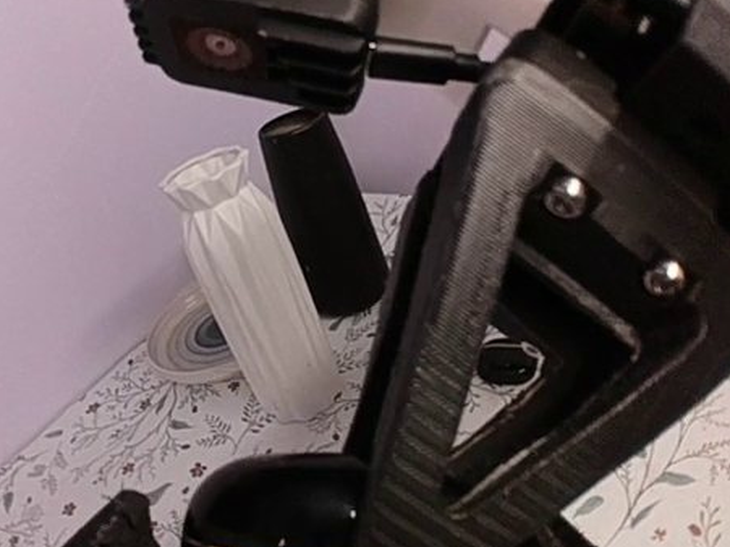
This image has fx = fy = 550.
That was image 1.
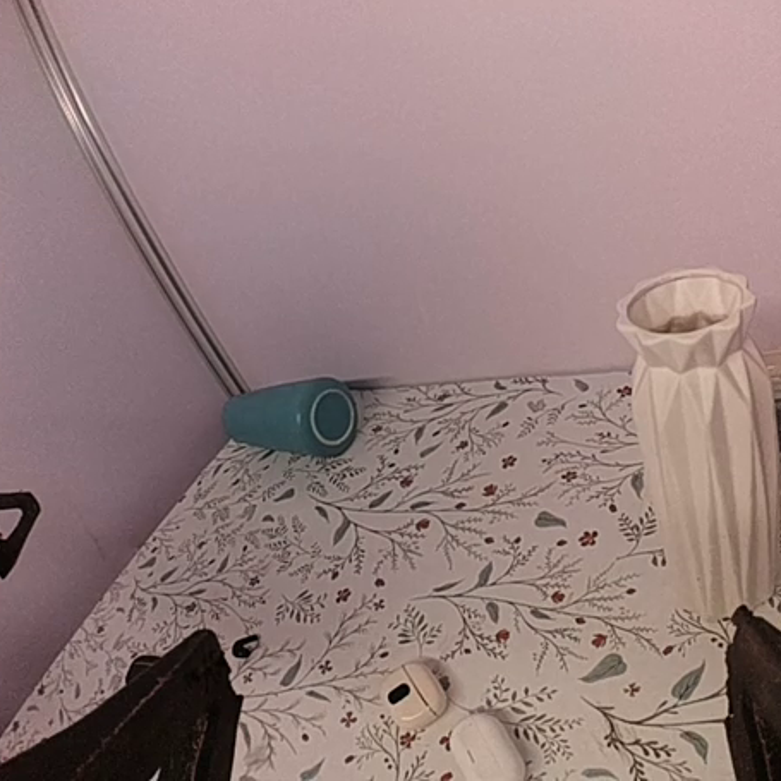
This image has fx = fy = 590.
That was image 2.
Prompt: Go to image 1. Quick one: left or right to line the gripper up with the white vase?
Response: left

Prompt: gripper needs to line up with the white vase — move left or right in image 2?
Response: right

